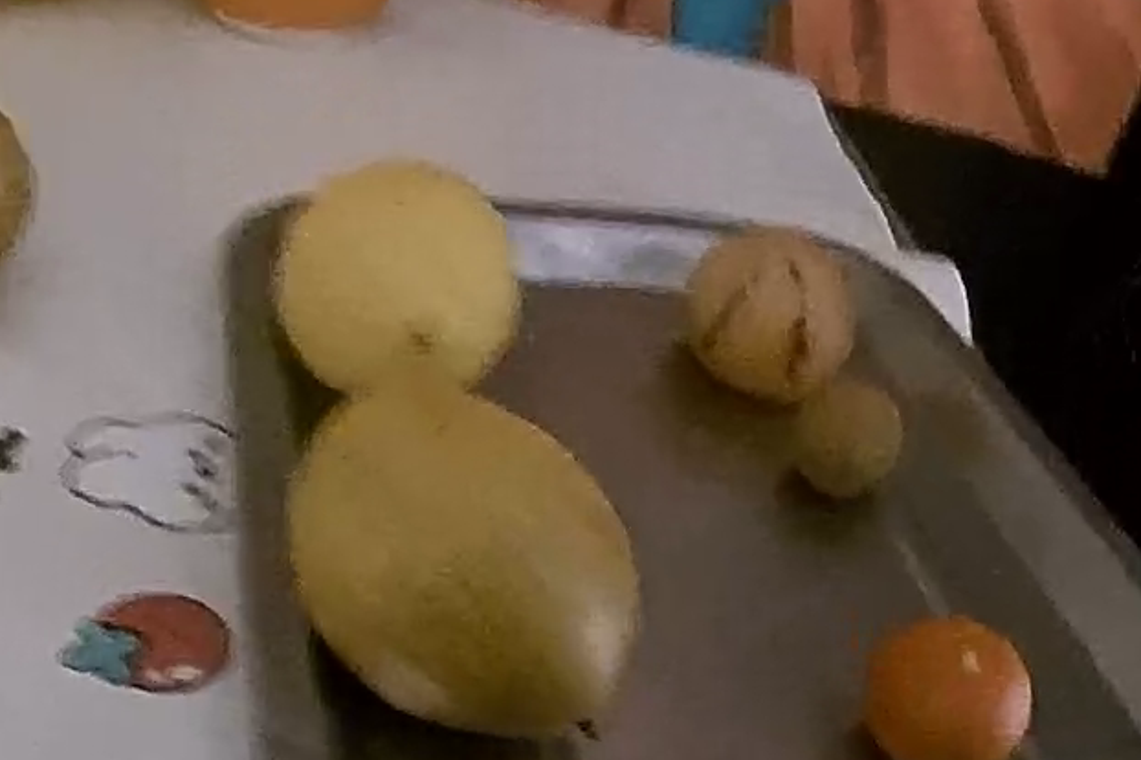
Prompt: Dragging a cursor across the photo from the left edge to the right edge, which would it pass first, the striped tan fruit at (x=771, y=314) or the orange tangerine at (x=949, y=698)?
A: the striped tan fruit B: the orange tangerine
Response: A

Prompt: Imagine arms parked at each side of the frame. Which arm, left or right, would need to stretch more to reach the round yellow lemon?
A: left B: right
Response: B

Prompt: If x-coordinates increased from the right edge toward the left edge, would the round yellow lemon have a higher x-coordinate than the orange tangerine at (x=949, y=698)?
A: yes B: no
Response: A

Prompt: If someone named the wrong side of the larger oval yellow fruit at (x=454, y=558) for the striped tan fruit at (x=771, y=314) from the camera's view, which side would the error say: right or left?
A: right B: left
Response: B

